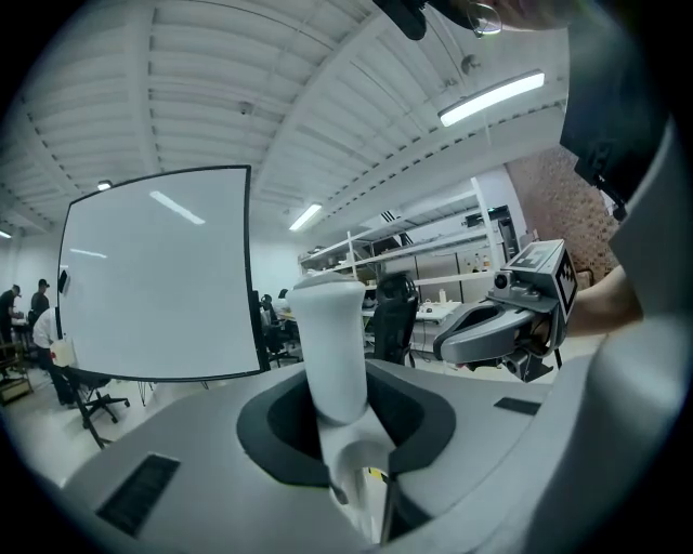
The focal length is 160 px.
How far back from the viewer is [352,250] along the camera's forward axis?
2.70 meters

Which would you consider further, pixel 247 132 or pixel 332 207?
pixel 332 207

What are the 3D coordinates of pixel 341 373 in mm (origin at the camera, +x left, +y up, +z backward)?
(0, -51, -71)

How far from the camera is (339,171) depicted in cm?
241.5

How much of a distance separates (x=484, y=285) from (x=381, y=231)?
2.19 m

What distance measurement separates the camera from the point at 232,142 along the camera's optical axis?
4.684 ft

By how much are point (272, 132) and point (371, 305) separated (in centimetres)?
299.8

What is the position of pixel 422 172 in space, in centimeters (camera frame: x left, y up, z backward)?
(-132.9, 158.0, -225.7)

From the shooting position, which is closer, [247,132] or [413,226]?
[247,132]

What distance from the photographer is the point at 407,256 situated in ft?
8.54

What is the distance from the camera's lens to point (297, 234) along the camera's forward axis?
422.2cm

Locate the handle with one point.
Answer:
[331,347]

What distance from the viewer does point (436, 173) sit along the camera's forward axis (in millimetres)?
2098

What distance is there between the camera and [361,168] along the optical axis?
2.38 m

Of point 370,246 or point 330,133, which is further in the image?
point 370,246

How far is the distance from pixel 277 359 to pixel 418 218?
281.6cm

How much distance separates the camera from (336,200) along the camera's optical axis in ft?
10.44

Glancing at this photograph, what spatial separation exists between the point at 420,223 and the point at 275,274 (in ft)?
10.28
